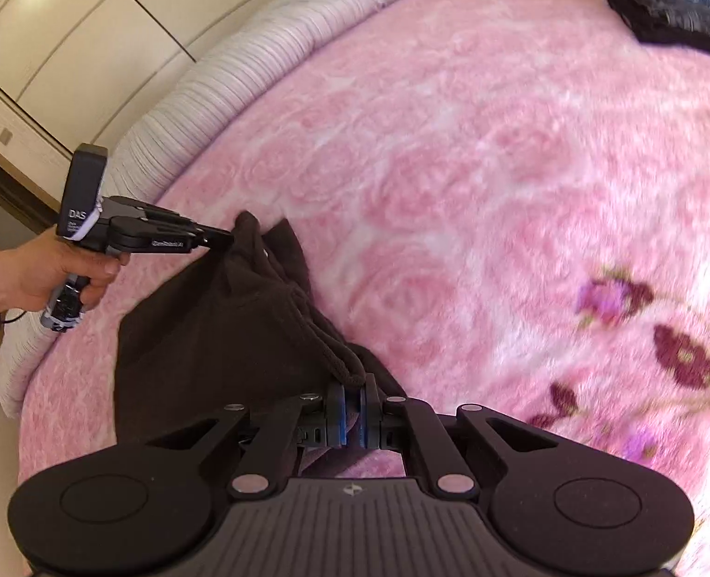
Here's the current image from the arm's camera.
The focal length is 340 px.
Going by depth from the camera, is point x=269, y=465 the nearer one relative to point x=348, y=308?
Yes.
Tell me whether point x=266, y=193 is closer to the camera than point x=453, y=361.
No.
Which is farther away in this picture, point x=478, y=88 or point x=437, y=459? Answer in a sentence.
It would be point x=478, y=88.
Are the camera and point x=495, y=344 more than 10 cm apart?
Yes.
What distance separates point x=437, y=459 from point x=266, y=193? Tell me briefly.
Best guess: 43.4 cm.
